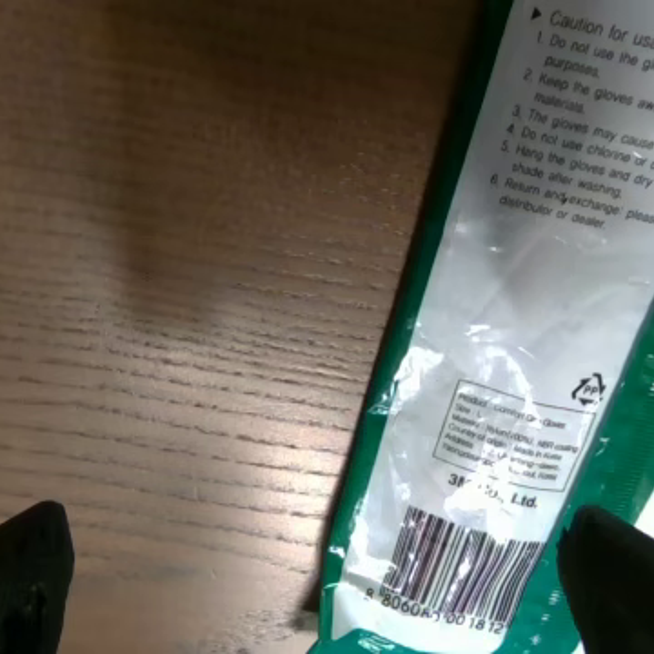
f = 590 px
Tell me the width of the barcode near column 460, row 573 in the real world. 34 millimetres
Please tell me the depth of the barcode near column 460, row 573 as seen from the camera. 152 millimetres
